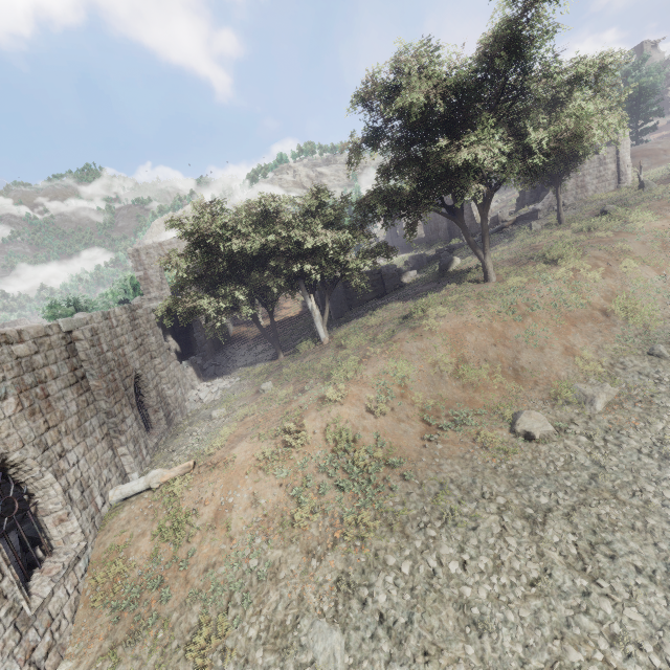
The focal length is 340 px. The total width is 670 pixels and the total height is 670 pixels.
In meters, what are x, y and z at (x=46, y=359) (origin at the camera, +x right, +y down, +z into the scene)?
(-8.41, 0.72, 9.77)

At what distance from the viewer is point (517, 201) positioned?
142ft

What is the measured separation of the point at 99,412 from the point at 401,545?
34.8 ft

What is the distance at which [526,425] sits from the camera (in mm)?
11070

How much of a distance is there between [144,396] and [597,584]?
16.9 metres

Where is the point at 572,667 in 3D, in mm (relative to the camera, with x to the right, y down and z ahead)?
(4222, 5918, 5965)

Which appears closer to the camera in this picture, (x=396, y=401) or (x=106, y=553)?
(x=106, y=553)

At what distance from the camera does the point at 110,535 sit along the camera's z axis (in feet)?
31.3

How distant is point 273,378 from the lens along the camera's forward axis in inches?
688

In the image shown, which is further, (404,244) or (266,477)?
(404,244)

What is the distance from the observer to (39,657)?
23.0 ft

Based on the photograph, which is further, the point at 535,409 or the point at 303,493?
the point at 535,409

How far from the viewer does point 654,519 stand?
799cm

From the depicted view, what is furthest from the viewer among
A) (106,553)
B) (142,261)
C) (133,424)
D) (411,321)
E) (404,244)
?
(404,244)

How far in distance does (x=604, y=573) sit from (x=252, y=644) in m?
7.62

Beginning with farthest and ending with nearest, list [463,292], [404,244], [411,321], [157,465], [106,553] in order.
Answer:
1. [404,244]
2. [463,292]
3. [411,321]
4. [157,465]
5. [106,553]

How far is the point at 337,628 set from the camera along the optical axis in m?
6.93

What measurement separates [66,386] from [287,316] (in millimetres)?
24744

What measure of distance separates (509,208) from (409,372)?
47.1m

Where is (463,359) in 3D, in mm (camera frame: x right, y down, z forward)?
(5300, 1017, 13844)

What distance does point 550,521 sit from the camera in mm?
8328

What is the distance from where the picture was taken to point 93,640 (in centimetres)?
771

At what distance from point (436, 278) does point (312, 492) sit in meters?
17.4
